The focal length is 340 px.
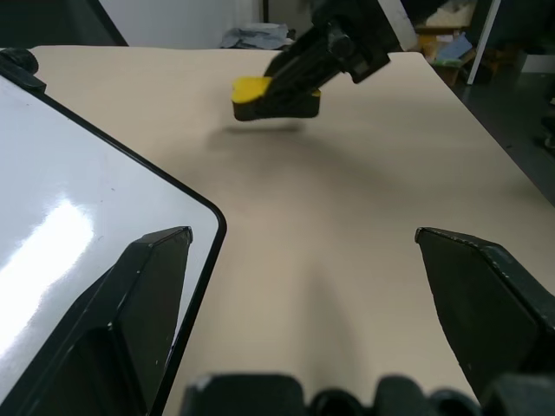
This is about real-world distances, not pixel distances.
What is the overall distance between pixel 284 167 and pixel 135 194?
0.435 feet

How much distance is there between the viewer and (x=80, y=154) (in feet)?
0.487

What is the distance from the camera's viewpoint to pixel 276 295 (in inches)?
6.37

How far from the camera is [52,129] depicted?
0.148m

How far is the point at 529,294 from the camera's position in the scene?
6.4cm

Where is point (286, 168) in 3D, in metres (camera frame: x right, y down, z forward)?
(0.007, -0.031, 0.263)

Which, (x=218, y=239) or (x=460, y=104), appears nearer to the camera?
(x=218, y=239)

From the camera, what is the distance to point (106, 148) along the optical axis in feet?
0.522

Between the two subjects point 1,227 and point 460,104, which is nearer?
point 1,227

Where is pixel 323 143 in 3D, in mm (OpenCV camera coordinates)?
(39, -57, 293)

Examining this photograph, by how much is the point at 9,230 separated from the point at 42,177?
0.027m

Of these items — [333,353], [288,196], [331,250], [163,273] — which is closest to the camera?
[163,273]

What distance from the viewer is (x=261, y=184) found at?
0.246 meters

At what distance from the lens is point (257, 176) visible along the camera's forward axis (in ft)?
0.835

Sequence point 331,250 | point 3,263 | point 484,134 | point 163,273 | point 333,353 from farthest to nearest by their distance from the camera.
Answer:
1. point 484,134
2. point 331,250
3. point 333,353
4. point 3,263
5. point 163,273

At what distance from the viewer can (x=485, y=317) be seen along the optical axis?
0.071 meters

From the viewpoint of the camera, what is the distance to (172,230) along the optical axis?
9.6 centimetres

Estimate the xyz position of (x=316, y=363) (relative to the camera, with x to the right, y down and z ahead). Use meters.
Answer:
(0.015, 0.062, 0.136)

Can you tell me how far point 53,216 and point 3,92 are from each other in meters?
0.066

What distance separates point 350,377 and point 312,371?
0.048ft

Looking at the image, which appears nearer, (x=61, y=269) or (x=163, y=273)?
(x=163, y=273)

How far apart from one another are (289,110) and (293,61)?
0.039m

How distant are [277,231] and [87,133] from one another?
0.109 m
